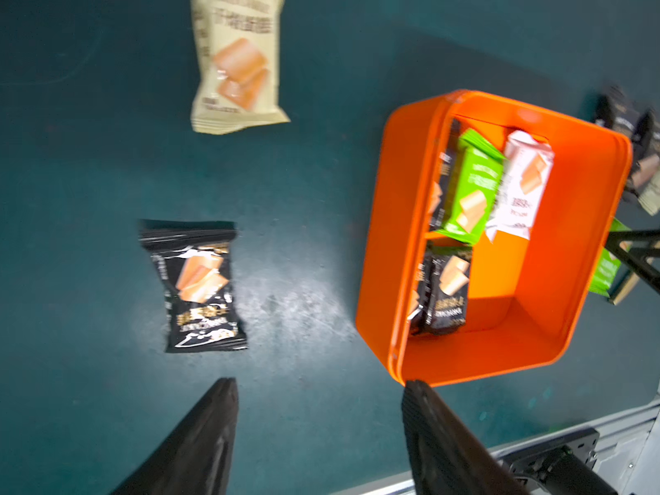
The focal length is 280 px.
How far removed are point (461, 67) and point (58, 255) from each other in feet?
0.94

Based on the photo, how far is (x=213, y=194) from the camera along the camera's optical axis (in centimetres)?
17.0

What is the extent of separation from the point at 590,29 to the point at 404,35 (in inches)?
7.34

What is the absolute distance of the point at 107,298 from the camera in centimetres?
16.4

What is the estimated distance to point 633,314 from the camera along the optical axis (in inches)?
15.75

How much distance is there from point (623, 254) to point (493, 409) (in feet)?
0.69

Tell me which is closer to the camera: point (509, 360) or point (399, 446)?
point (509, 360)

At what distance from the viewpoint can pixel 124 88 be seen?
0.464 ft

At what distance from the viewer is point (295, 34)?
162 millimetres

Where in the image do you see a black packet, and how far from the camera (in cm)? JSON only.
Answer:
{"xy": [200, 287], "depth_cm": 16.7}

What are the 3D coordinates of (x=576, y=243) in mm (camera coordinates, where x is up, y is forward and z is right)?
(3, 244, 212)

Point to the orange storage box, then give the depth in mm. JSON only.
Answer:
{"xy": [385, 239], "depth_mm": 193}

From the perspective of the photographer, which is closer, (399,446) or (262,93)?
(262,93)

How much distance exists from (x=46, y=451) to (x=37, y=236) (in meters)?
0.13

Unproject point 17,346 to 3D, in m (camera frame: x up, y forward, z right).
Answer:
(-0.053, 0.155, -0.179)

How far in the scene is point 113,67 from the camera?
137mm

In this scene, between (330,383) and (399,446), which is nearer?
(330,383)

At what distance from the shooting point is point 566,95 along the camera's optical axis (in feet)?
0.82

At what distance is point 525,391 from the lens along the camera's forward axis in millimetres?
356
